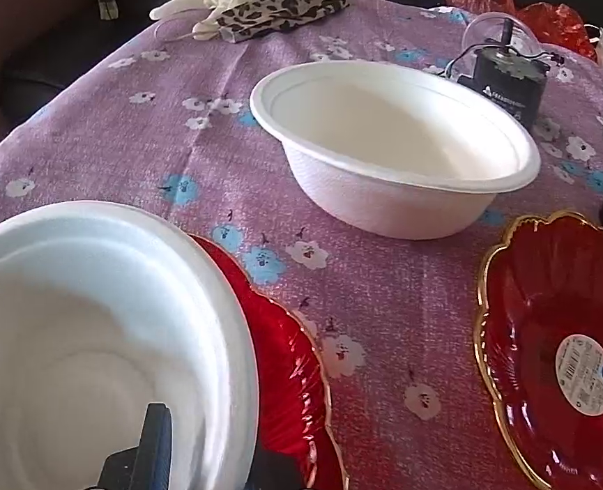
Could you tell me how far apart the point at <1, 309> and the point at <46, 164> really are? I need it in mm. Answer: 157 mm.
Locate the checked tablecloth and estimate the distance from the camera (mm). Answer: Checked tablecloth not found.
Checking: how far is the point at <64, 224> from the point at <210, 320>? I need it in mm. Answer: 63 mm.
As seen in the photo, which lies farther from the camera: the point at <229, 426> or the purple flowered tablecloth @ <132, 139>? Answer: The purple flowered tablecloth @ <132, 139>.
